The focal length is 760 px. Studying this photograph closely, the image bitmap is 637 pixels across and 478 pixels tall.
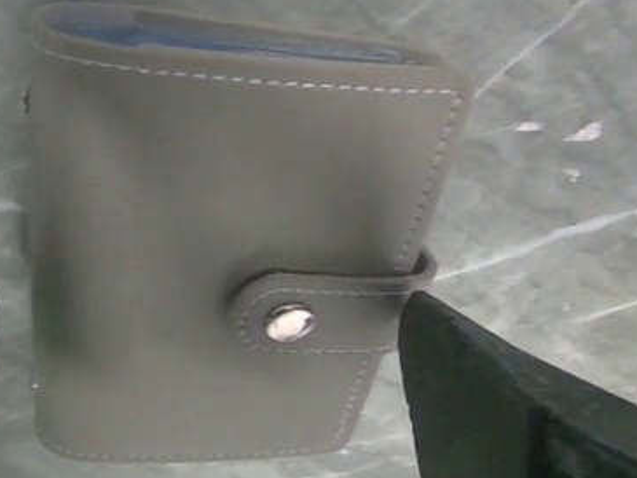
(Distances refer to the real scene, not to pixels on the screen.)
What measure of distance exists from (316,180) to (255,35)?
0.029m

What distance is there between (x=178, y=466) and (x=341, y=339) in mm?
83

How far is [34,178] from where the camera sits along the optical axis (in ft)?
0.443

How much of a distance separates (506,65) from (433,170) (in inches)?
1.08

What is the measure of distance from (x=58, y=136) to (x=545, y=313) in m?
0.128

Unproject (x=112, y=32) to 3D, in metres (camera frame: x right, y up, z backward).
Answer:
(-0.035, 0.035, -0.123)

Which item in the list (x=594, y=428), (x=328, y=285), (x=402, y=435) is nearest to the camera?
(x=594, y=428)

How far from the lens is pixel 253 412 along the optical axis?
6.81 inches

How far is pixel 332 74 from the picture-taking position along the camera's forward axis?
12.4 cm

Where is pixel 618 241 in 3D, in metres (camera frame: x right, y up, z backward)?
(0.069, 0.000, -0.184)

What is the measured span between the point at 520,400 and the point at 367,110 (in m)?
0.057

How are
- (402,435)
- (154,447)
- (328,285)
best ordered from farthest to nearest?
(402,435), (154,447), (328,285)

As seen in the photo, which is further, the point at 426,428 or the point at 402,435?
the point at 402,435

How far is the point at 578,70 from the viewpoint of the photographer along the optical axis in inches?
6.06

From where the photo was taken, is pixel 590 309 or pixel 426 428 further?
pixel 590 309

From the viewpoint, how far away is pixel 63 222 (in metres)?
0.133

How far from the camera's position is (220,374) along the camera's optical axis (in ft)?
0.533

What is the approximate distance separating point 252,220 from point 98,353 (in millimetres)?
46

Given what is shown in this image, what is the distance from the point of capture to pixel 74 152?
0.124 meters

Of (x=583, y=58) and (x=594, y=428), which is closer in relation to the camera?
(x=594, y=428)

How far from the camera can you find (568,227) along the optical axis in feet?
0.588

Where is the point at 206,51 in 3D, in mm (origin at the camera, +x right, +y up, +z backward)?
(-18, 30, -118)

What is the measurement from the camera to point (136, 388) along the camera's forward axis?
16.1 cm
